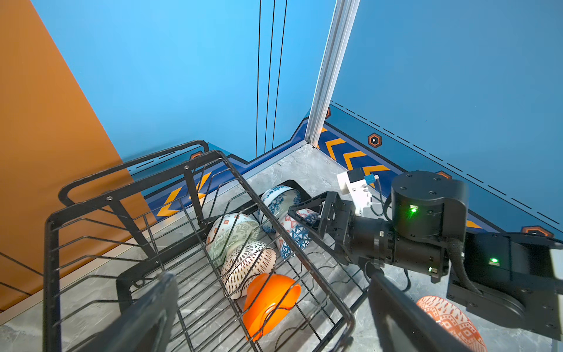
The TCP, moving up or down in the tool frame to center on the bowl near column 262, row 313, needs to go twenty-three centimetres down.
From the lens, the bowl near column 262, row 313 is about thirty-one centimetres away.
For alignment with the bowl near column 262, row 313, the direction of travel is left.
